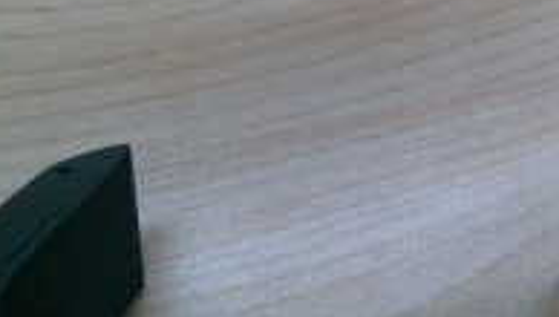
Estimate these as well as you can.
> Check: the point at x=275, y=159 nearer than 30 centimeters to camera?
yes
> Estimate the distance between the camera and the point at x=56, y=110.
11.9 centimeters
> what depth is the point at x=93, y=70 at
12.3 centimeters
